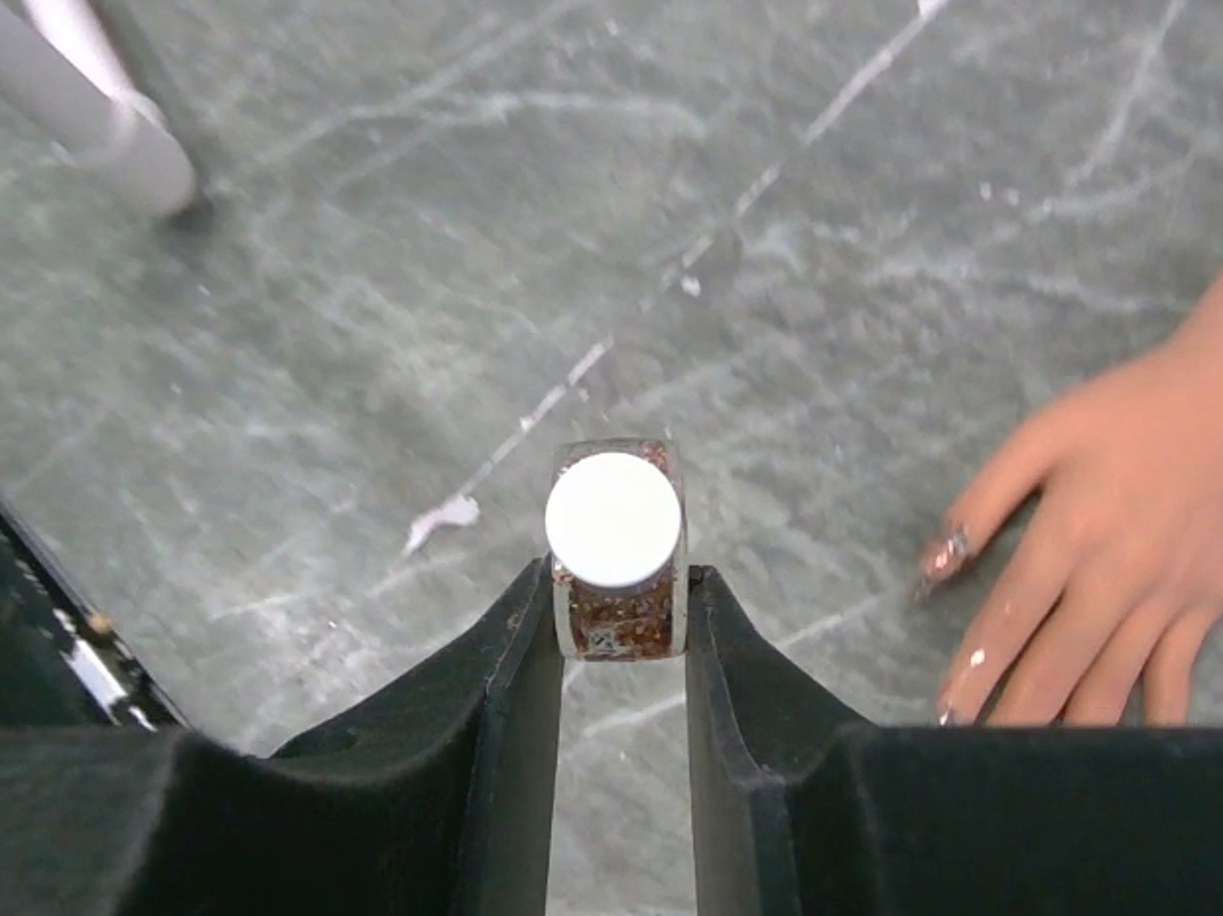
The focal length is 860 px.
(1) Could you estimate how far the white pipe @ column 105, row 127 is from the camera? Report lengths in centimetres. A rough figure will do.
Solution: ~32 centimetres.
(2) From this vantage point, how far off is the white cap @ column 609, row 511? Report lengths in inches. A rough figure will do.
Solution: ~4 inches.
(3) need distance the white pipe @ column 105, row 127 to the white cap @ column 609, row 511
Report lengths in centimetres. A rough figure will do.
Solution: ~33 centimetres.
